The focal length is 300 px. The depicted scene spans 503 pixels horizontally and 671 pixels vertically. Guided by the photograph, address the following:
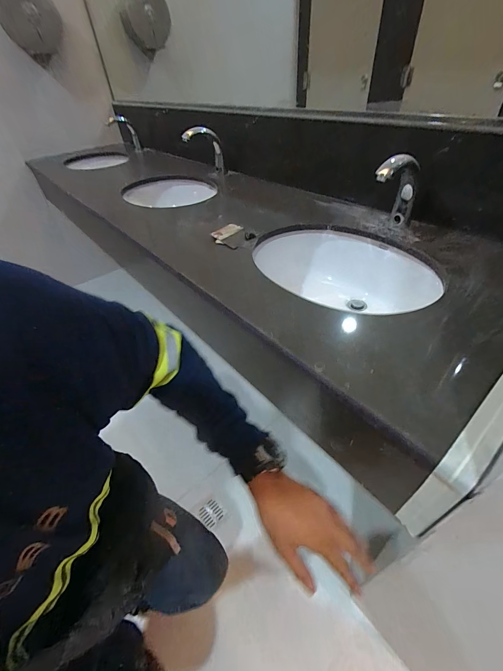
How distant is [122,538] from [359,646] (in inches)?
32.62

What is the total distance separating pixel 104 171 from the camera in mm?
1552

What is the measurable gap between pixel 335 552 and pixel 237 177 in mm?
1317

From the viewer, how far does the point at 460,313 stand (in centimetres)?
50.2

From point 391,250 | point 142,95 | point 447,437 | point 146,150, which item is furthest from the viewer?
point 146,150

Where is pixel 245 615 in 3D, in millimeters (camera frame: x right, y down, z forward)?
(-16, 799, 845)

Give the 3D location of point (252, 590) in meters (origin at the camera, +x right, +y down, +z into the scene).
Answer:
(0.003, 0.760, 0.881)

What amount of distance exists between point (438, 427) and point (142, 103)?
196.8 centimetres

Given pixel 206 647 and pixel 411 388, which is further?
pixel 206 647

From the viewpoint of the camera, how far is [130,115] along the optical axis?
164.9 centimetres

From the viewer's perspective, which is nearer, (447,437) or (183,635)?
(447,437)

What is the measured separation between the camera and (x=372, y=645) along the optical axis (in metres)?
0.788

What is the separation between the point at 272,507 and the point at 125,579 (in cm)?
20.8

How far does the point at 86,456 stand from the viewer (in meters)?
0.348

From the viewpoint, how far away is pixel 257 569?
91.5 cm

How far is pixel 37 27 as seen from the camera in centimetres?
133.2

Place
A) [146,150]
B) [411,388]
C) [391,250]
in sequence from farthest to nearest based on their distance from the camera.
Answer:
[146,150]
[391,250]
[411,388]

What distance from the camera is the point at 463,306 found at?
51.4cm

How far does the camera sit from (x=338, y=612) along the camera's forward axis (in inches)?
32.53

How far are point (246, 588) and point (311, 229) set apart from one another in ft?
3.528

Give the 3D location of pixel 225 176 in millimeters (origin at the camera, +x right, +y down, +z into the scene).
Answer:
(-111, -691, 1288)

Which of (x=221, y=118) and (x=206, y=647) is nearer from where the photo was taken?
(x=206, y=647)

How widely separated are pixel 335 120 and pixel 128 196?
2.926ft
